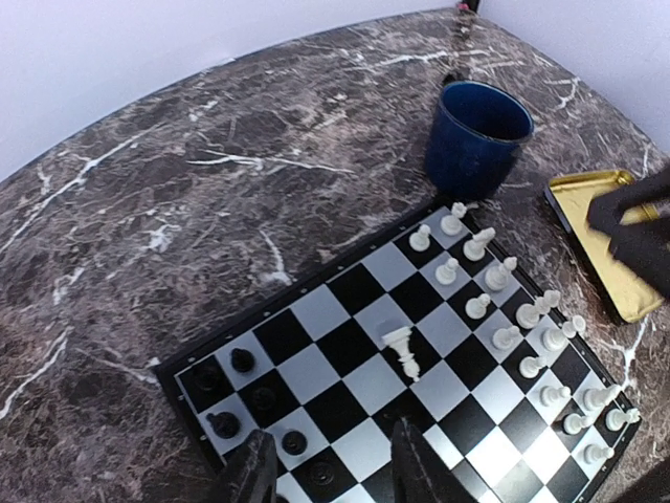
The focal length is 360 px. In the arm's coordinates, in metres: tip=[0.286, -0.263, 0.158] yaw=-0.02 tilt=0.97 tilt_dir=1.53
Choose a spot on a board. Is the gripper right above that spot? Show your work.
Board: pixel (340, 387)
Going straight down, the gripper lands at: (326, 448)
Offset right in the image ~ 0.009 m
Offset up in the image ~ 0.041 m
Image right, in the arm's axes = (cos(yaw), sin(yaw)) = (cos(-0.02), sin(-0.02)) = (1.000, -0.020)
Image up, in the arm's axes = (-sin(yaw), cos(yaw)) = (0.020, 1.000)
Move = offset right * image right + offset up * image up = 0.009 * (1.000, -0.020) + 0.041 * (0.020, 1.000) = (0.010, 0.041) m
New position = tip + move = (0.286, -0.263) + (0.010, 0.041) = (0.296, -0.222) m
Length of the move = sqrt(0.010**2 + 0.041**2) = 0.042 m
Lined up (within 0.02 m)? 0.042 >= 0.02, so no
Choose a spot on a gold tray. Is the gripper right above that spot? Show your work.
Gold tray: pixel (633, 298)
Going straight down, the gripper lands at: (326, 448)
Offset right in the image ~ 0.313 m
Offset up in the image ~ 0.098 m
Image right, in the arm's axes = (cos(yaw), sin(yaw)) = (cos(-0.02), sin(-0.02)) = (1.000, -0.020)
Image up, in the arm's axes = (-sin(yaw), cos(yaw)) = (0.020, 1.000)
Move = offset right * image right + offset up * image up = 0.313 * (1.000, -0.020) + 0.098 * (0.020, 1.000) = (0.315, 0.092) m
New position = tip + move = (0.286, -0.263) + (0.315, 0.092) = (0.601, -0.171) m
Length of the move = sqrt(0.315**2 + 0.092**2) = 0.328 m
Lined up (within 0.02 m)? 0.328 >= 0.02, so no
